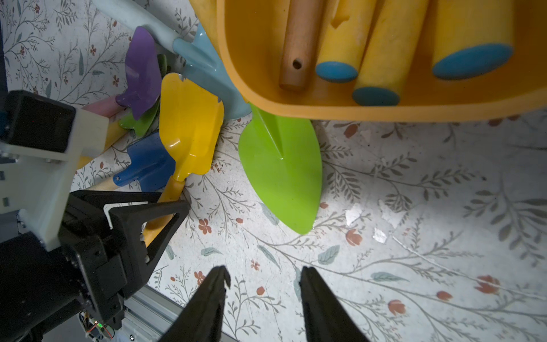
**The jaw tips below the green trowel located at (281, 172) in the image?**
yes

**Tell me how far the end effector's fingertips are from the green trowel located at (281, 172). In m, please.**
approximately 0.091 meters

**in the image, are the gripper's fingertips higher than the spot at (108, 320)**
yes

